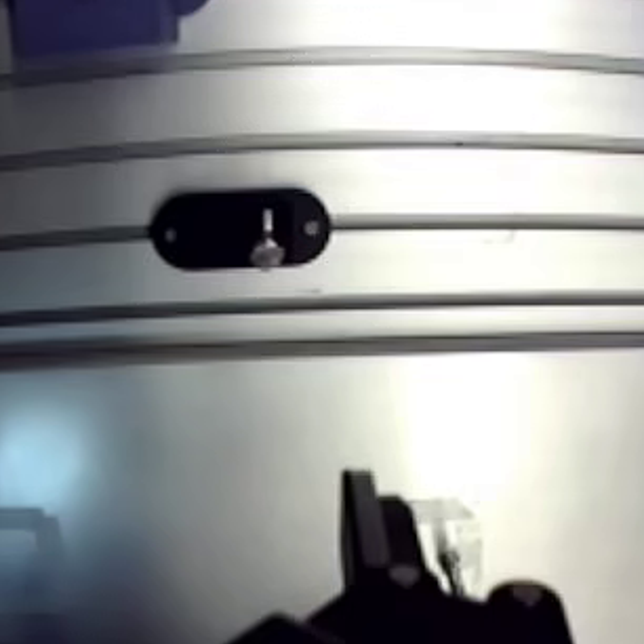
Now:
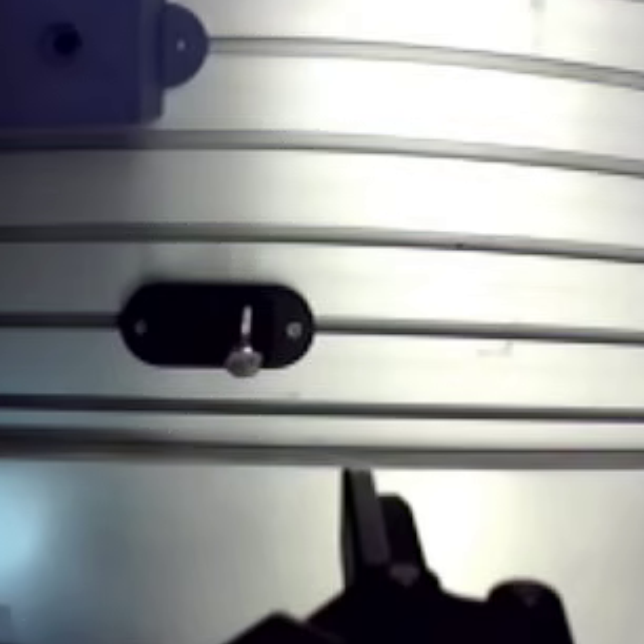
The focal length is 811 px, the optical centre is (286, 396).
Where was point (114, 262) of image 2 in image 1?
[143, 177]
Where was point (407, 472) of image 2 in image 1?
[426, 358]
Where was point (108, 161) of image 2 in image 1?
[131, 86]
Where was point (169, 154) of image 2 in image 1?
[187, 76]
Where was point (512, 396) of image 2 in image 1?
[519, 283]
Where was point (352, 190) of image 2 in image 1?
[357, 98]
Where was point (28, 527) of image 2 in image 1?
[73, 436]
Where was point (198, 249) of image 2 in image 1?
[219, 160]
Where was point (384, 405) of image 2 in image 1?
[400, 296]
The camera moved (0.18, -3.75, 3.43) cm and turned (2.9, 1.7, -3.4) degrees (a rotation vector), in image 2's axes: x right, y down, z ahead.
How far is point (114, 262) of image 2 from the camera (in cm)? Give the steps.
Match in image 1: (143, 177)
Lens distortion: too large to triangulate
Estimated depth ≈ 42.5 cm
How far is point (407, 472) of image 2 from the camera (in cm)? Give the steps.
Match in image 1: (426, 358)
Lens distortion: small
Corrected for the turn = (426, 358) rotated by (-2.9, -1.7, 3.4) degrees = (402, 407)
Disparity in y = 407 - 472 = -65 px
Pixels from centre = 407 - 396 = 11 px
Depth = (focal length * move down - pixels from centre * move ahead) / disparity = (811 * (-3.75) - 11 * 3.43) / (-65) = (-3041.25 - 37.73) / (-65) = -3078.98 / (-65) = 47.4 cm
